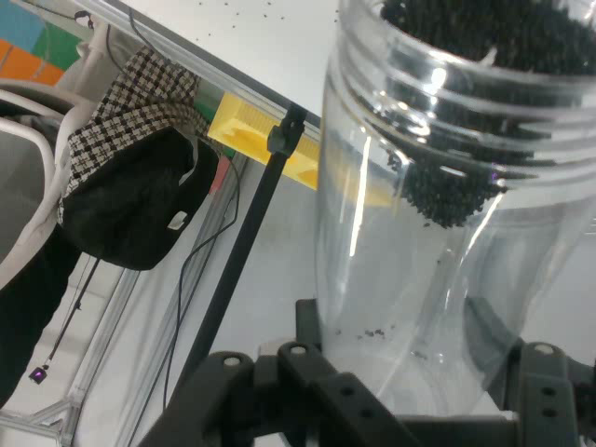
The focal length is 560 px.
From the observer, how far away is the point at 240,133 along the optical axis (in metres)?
0.932

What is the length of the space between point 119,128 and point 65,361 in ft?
8.023

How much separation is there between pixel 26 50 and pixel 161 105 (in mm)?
1221

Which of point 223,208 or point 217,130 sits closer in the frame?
point 217,130

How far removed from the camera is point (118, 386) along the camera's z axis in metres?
2.683

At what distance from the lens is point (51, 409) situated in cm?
314.0

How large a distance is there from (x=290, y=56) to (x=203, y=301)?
1812 millimetres

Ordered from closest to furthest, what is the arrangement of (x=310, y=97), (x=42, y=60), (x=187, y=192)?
1. (x=310, y=97)
2. (x=187, y=192)
3. (x=42, y=60)

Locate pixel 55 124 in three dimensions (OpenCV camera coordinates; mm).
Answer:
(-533, -219, 1251)

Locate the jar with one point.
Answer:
(446,242)

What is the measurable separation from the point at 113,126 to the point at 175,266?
1.504 meters

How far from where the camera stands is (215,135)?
94.4cm

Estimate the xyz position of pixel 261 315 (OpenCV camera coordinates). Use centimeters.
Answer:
(-10.9, 27.4, 167.8)

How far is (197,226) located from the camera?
2571 millimetres

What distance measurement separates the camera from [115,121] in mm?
1186

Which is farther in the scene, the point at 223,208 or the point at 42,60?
the point at 223,208

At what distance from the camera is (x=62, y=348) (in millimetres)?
3216

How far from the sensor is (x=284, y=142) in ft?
2.258
